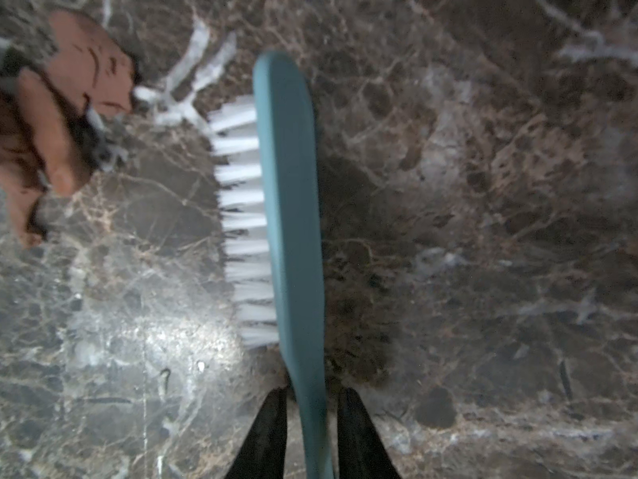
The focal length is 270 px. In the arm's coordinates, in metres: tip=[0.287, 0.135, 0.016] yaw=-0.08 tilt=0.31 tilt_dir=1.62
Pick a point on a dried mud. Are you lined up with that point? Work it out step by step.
Dried mud: at (33, 116)
Where the gripper would land: (309, 399)
Offset right in the image ~ -0.086 m
Offset up in the image ~ 0.088 m
Image right, in the arm's axes = (cos(yaw), sin(yaw)) = (cos(-0.08), sin(-0.08)) = (0.997, -0.080)
Image up, in the arm's axes = (-sin(yaw), cos(yaw)) = (0.080, 0.997)
Move = offset right * image right + offset up * image up = -0.086 * (0.997, -0.080) + 0.088 * (0.080, 0.997) = (-0.079, 0.095) m
Goal = tip + move = (0.287, 0.135) + (-0.079, 0.095) = (0.208, 0.230) m
Distance to move = sqrt((-0.079)**2 + 0.095**2) = 0.124 m
Lined up (within 0.02 m)? 0.124 >= 0.02, so no
